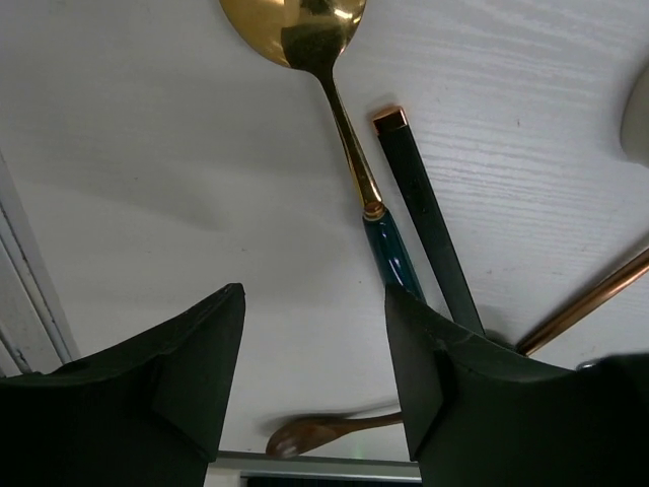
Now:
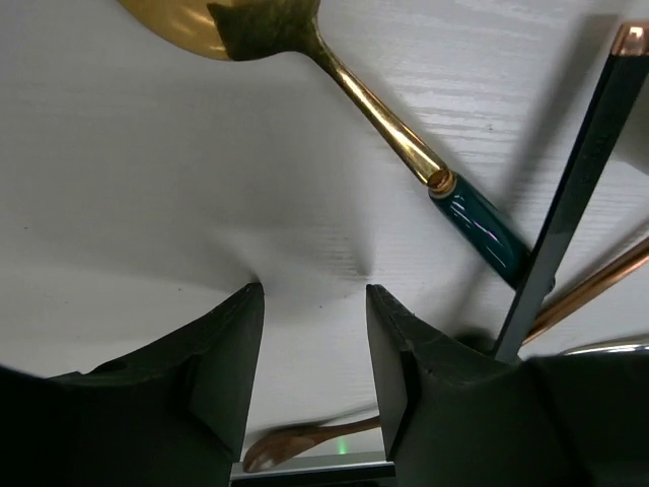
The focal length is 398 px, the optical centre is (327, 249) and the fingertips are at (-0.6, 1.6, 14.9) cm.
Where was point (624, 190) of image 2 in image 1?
[637, 191]
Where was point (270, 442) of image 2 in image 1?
[293, 430]
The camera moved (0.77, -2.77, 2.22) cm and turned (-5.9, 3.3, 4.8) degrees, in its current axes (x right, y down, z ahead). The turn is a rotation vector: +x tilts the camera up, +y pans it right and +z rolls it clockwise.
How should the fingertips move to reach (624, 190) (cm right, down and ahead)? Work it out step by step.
In image 1: (637, 191)
Lens distortion: small
With the camera's turn undone = (637, 191) rotated by (5.9, -3.3, -4.8) degrees = (601, 127)
Disparity in y = 127 - 190 = -63 px
Pixels from centre = 127 - 249 = -122 px
Depth = (focal length * move down - pixels from centre * move ahead) / disparity = (398 * (-2.77) - (-122) * 2.22) / (-63) = (-1102.46 - (-270.84)) / (-63) = -831.62 / (-63) = 13.2 cm
Right of the camera ~ 10.0 cm
Down from the camera ~ -2.0 cm
From the fingertips = (right, down, depth) - fingertips = (10.0, -2.0, 13.2) - (-0.6, 1.6, 14.9) = (10.6, -3.6, -1.7) cm
Would closing now pinch that exact spot? no
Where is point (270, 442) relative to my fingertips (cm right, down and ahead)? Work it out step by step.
In image 1: (293, 430)
Lens distortion: small
With the camera's turn undone = (293, 430) rotated by (5.9, -3.3, -4.8) degrees = (285, 386)
Disparity in y = 386 - 442 = -56 px
Pixels from centre = 386 - 249 = 137 px
Depth = (focal length * move down - pixels from centre * move ahead) / disparity = (398 * (-2.77) - 137 * 2.22) / (-56) = (-1102.46 - 304.14) / (-56) = -1406.6 / (-56) = 25.1 cm
Right of the camera ~ -3.6 cm
Down from the camera ~ 12.3 cm
From the fingertips = (right, down, depth) - fingertips = (-3.6, 12.3, 25.1) - (-0.6, 1.6, 14.9) = (-3.0, 10.7, 10.2) cm
Would closing now pinch that exact spot? no
